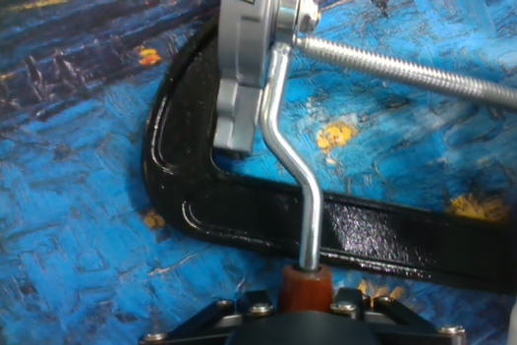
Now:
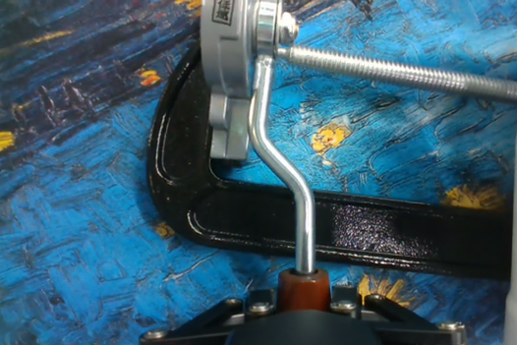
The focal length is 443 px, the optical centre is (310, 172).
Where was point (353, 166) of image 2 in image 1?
[358, 167]
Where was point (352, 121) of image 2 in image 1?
[360, 120]
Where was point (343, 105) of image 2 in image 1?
[352, 103]
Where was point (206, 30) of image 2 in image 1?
[227, 8]
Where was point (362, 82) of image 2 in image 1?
[373, 80]
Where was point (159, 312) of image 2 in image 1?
[142, 308]
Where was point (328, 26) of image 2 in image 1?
[343, 19]
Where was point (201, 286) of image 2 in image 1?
[189, 283]
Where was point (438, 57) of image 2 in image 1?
[453, 62]
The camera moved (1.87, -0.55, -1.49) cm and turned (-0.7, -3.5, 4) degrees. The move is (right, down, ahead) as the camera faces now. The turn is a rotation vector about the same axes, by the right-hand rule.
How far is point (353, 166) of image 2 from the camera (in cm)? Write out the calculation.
Same point in image 1: (358, 167)
Lens distortion: small
With the camera's turn undone = (358, 167) rotated by (0.7, 3.5, -4) degrees = (385, 157)
Shift in x = 385 − 353 = 32 px
Pixels from centre = 385 − 310 = 75 px
Depth = (focal length × move right − pixels from centre × move ahead) ÷ shift = (443 × 1.87 − 75 × (-1.49)) ÷ 32 = (828.41 − (-111.75)) ÷ 32 = 940.16 ÷ 32 = 29.4 cm
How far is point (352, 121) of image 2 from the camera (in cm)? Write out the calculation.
Same point in image 1: (360, 120)
Lens distortion: small
With the camera's turn undone = (360, 120) rotated by (0.7, 3.5, -4) degrees = (384, 110)
Shift in x = 384 − 352 = 32 px
Pixels from centre = 384 − 310 = 74 px
Depth = (focal length × move right − pixels from centre × move ahead) ÷ shift = (443 × 1.87 − 74 × (-1.49)) ÷ 32 = (828.41 − (-110.26)) ÷ 32 = 938.67 ÷ 32 = 29.3 cm
